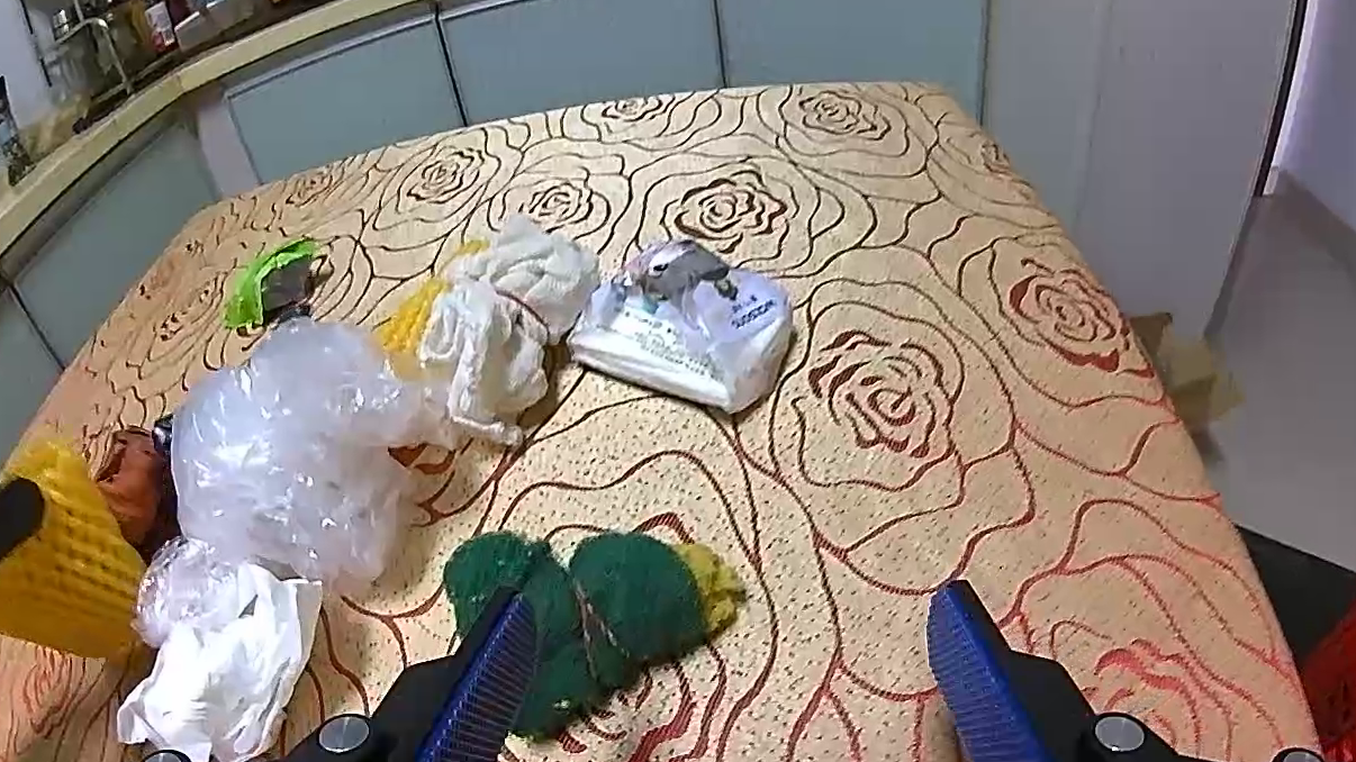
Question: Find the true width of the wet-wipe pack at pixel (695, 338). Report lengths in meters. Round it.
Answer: 0.07

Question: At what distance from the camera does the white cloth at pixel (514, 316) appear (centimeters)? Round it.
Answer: 23

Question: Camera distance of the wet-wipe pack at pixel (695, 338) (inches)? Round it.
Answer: 9

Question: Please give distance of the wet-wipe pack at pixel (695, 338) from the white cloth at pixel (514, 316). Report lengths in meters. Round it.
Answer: 0.07

